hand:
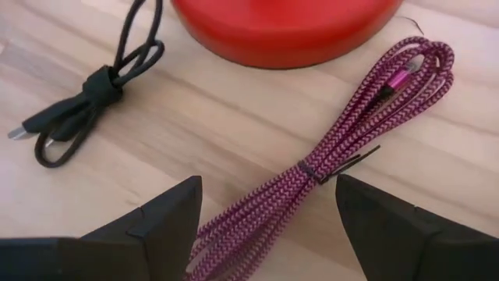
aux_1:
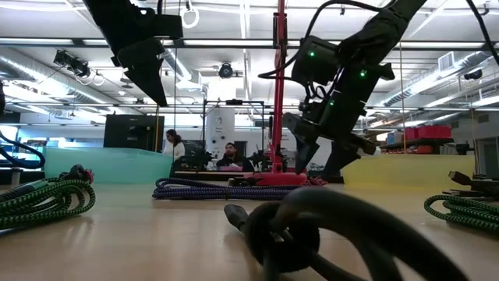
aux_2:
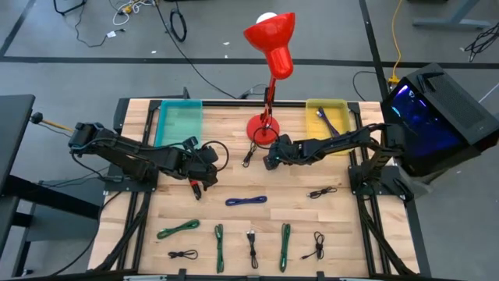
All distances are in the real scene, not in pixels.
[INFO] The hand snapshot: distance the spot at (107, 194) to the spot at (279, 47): 125 millimetres
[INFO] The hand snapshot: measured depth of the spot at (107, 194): 145 millimetres
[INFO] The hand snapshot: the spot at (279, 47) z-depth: 126 millimetres
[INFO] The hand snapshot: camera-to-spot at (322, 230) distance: 125 millimetres
